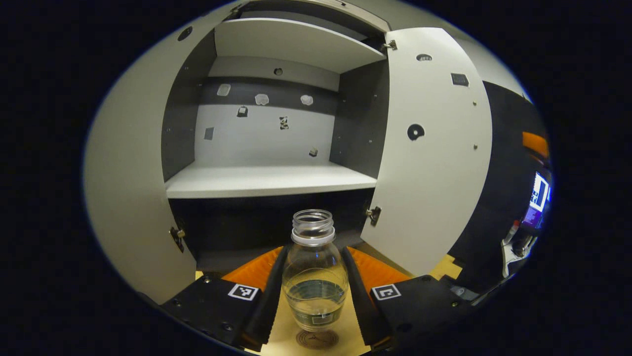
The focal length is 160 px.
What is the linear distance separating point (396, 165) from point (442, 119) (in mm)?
160

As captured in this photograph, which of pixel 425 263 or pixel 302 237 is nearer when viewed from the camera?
pixel 302 237

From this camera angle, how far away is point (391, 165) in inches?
12.95

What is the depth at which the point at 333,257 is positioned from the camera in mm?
112

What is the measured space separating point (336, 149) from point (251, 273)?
20.57 inches

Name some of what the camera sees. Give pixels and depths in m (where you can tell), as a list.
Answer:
- round coaster (317, 339)
- cabinet (269, 179): 0.292 m
- bottle (314, 277): 0.101 m
- tan counter (447, 267)

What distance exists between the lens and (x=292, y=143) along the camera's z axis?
1.718ft

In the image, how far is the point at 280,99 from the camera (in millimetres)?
452

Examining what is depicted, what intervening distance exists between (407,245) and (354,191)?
232mm

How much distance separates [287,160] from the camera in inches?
20.91

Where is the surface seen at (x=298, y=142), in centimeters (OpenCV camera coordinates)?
(-5.7, -15.0, 53.1)

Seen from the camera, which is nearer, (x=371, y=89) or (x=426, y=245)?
(x=426, y=245)

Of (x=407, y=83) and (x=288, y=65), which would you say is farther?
(x=288, y=65)

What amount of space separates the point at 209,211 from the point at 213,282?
480 mm

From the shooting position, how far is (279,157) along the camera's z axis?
52.3 centimetres

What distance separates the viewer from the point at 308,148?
0.555m

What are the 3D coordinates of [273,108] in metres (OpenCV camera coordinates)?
(-0.136, -0.268, 0.455)

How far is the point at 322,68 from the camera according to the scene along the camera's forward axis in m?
0.463
